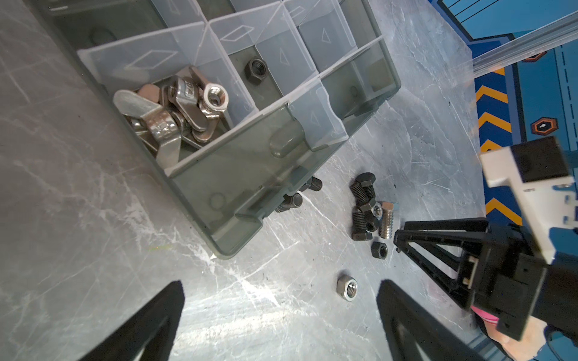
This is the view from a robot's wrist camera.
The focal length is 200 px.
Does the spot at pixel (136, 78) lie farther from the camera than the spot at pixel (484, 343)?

Nope.

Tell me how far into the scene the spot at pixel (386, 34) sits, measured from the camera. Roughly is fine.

~360mm.

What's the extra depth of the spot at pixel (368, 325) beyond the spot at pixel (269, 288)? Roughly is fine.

~68mm.

